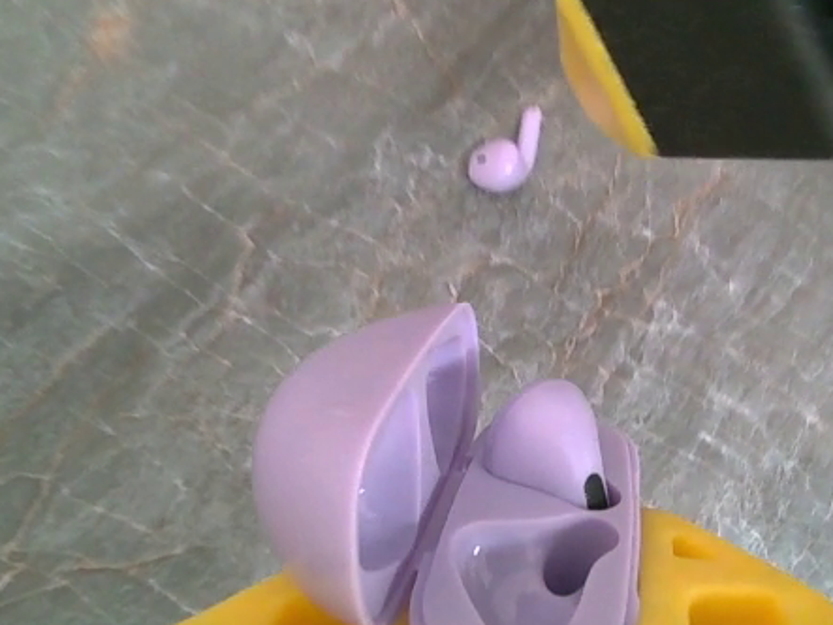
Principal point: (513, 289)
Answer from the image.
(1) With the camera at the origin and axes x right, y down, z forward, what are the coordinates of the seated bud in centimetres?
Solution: [0.4, 1.6, 8.0]
